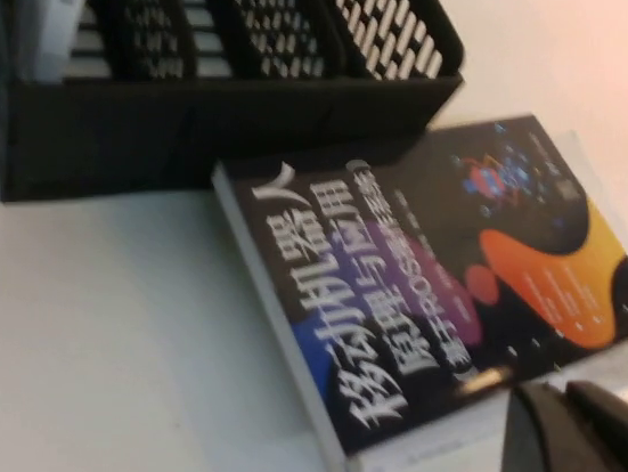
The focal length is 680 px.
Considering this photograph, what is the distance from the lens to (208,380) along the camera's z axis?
0.365 metres

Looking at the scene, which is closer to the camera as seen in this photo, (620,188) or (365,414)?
(365,414)

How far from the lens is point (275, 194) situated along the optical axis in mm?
372

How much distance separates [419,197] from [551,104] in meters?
0.216

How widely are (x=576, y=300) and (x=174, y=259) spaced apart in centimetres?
23.5

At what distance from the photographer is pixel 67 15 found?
0.304m

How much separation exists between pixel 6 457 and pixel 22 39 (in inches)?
7.85

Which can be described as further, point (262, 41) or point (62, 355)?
point (262, 41)

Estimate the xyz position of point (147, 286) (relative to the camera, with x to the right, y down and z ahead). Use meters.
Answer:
(-0.094, 0.029, 0.384)

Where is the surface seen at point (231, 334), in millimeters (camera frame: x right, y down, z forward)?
(-46, 56, 384)

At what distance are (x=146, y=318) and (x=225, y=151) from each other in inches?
4.18

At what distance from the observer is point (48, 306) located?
0.358m

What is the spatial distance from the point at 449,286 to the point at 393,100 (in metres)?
0.115

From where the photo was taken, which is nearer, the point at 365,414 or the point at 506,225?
the point at 365,414

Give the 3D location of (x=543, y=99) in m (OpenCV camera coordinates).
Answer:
(0.185, -0.110, 0.563)

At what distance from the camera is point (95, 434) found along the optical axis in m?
0.331

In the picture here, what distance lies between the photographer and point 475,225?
16.11 inches

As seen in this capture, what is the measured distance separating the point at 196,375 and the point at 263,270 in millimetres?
72

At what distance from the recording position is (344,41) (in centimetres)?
50.8

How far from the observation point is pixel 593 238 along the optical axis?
43.6 cm

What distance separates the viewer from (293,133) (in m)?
0.402
